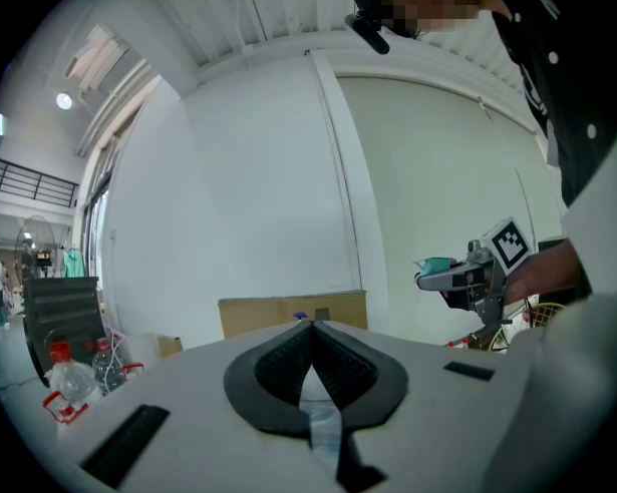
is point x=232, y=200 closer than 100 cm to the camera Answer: yes
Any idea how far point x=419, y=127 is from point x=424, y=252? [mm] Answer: My estimate is 815 mm.
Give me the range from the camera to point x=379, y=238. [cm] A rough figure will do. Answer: Around 54 cm.
